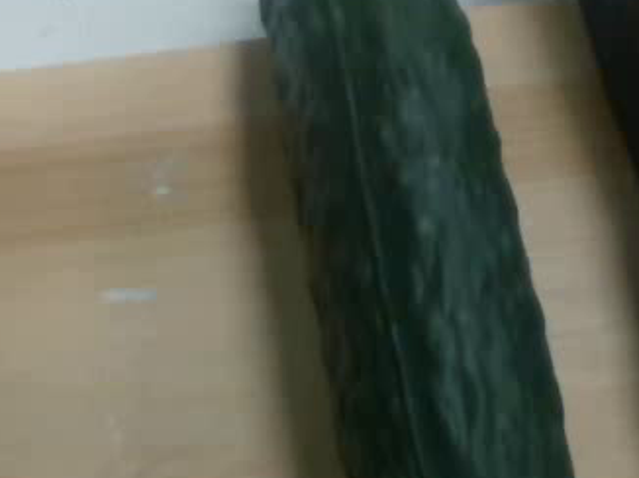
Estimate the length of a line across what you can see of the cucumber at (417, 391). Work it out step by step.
Real size: about 3.5 cm
Edge pixels: (335, 408), (552, 364)
Apparent size = sqrt((552 - 335)^2 + (408 - 364)^2) = 221 px
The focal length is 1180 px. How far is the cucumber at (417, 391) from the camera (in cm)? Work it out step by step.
Depth = focal length * real size / apparent size = 1180 * 3.5 / 221 = 18.7 cm
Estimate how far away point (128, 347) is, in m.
0.235
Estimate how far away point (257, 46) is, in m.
0.257
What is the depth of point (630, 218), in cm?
24.0
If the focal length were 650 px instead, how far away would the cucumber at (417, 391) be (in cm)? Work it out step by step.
Depth = focal length * real size / apparent size = 650 * 3.5 / 221 = 10.3 cm
